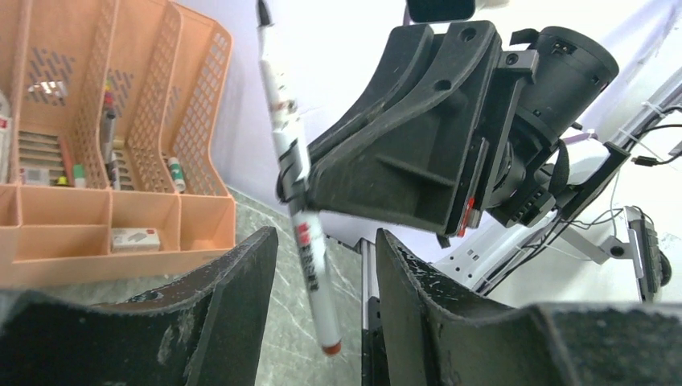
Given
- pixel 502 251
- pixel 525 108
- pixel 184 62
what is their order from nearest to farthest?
pixel 525 108 < pixel 502 251 < pixel 184 62

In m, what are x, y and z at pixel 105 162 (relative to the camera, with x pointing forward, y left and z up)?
(0.512, 0.349, 0.048)

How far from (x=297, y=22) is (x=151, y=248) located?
457 mm

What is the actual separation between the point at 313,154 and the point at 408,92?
0.217 ft

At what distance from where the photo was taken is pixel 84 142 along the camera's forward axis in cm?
51.4

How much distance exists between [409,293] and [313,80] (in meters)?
0.643

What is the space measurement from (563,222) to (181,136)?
2.650 feet

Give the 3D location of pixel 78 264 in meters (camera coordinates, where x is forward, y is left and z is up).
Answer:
(0.376, 0.286, -0.076)

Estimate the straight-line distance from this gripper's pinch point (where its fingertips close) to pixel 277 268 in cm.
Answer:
46.3

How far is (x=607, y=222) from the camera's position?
0.766 metres

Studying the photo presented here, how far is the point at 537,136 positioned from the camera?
232mm

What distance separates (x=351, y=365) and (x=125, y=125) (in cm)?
55.5

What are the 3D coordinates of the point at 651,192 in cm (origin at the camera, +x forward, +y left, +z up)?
(86.3, -78.2, 0.6)

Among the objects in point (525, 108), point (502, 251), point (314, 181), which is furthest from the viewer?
point (502, 251)

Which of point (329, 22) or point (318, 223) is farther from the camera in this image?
point (329, 22)

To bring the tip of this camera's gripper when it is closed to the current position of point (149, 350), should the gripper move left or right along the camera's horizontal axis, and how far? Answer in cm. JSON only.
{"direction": "left", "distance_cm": 2.3}

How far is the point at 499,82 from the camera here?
6.85 inches

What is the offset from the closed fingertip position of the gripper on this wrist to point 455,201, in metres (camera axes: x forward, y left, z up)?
(0.016, -0.061, 0.014)

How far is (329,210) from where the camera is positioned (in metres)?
0.123

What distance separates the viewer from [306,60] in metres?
0.655

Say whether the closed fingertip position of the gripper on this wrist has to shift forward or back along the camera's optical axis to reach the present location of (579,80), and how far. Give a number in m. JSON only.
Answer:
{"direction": "forward", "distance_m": 0.065}

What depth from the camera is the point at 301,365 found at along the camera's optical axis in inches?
18.01

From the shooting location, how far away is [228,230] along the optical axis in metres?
0.524

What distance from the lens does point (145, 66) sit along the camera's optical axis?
0.572 m

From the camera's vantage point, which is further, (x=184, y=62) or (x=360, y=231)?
(x=360, y=231)

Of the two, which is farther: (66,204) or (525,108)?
(66,204)

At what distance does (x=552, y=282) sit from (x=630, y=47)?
2.267 feet
